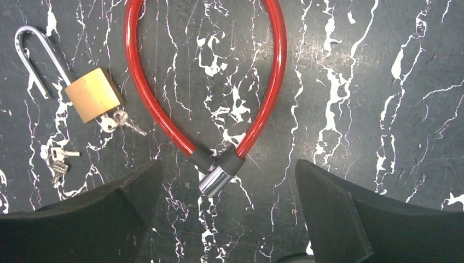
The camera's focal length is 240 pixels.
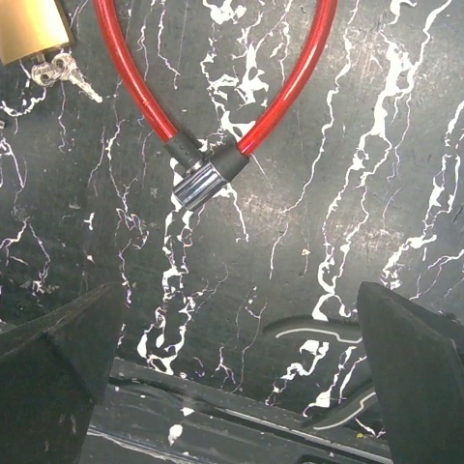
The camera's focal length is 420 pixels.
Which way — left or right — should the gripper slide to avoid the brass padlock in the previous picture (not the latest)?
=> Right
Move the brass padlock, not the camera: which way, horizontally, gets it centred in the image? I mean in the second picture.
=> Right
